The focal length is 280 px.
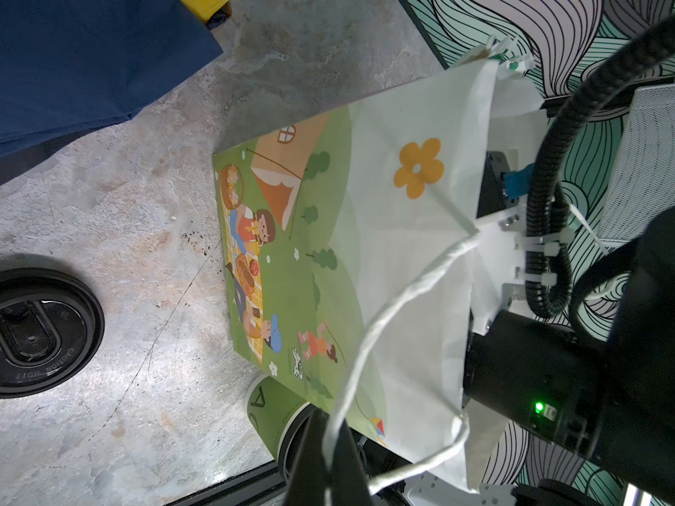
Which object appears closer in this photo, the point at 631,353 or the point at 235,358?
the point at 631,353

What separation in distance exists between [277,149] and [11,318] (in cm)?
21.9

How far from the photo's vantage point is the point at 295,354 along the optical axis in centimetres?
20.6

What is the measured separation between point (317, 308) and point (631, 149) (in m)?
0.721

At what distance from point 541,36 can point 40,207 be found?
791 mm

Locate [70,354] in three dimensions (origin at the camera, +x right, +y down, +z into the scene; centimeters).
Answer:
(-21.2, 7.5, 21.1)

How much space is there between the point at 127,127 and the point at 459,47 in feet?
2.145

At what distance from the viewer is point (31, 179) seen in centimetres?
20.3

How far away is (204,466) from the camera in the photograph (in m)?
0.335

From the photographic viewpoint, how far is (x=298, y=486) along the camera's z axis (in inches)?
2.41

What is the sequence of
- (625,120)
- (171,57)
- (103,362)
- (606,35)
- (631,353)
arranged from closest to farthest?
(631,353)
(171,57)
(103,362)
(606,35)
(625,120)

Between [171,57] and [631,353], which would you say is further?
[171,57]

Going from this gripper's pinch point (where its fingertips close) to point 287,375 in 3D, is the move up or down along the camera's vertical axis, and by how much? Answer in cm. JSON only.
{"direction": "down", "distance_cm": 3.8}

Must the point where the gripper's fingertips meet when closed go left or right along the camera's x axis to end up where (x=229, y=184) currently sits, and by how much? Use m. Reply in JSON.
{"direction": "left", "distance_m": 0.093}

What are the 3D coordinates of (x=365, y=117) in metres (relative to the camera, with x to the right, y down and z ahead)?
(0.012, -0.057, 0.130)

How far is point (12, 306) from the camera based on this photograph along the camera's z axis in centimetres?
18.6

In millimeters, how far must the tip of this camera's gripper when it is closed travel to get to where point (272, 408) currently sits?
263

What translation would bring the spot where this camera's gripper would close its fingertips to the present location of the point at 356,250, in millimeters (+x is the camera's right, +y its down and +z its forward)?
(15, -54, 49)

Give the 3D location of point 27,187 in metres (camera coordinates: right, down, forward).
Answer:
(-0.234, -0.046, 0.202)

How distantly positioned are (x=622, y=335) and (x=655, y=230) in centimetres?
4.1

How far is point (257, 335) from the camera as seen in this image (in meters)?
0.254

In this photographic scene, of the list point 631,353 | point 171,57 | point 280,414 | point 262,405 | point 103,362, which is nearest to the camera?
point 631,353

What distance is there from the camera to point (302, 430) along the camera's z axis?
28.9 centimetres

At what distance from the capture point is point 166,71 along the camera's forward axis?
204 mm

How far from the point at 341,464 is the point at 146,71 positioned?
0.257 metres

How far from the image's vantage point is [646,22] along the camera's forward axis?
50.7 cm

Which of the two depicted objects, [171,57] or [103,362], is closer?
[171,57]
